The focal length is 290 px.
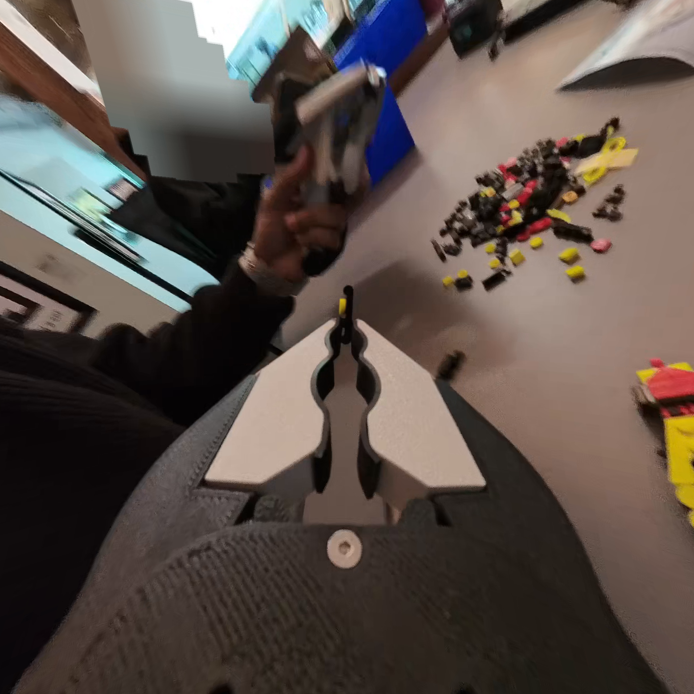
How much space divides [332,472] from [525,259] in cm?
23.1

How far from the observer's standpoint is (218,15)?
4080 millimetres

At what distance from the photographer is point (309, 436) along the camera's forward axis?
7.4 cm

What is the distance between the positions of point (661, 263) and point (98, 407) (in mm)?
406

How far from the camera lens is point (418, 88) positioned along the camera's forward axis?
59.6cm

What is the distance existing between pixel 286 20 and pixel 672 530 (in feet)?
20.317

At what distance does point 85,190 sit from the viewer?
3.951 meters

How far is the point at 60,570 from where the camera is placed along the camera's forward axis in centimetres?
17.6

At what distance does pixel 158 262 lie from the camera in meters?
3.984

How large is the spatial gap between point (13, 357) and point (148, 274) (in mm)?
776

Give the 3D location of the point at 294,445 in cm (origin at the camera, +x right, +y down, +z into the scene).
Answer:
(-1.3, 2.4, 7.2)

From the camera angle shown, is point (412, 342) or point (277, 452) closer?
point (277, 452)

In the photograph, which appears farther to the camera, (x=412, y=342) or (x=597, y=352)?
(x=412, y=342)

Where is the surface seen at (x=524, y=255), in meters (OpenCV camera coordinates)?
(0.138, -0.071, 0.227)

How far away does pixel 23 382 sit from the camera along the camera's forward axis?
0.727 ft

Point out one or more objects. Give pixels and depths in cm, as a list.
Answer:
- yellow stud (343, 307): 15.5 cm
- grey table (507, 376): 18.9 cm
- blue bin (394, 133): 45.1 cm

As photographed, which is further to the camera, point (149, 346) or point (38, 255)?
point (38, 255)

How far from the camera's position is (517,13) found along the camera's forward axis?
0.407m
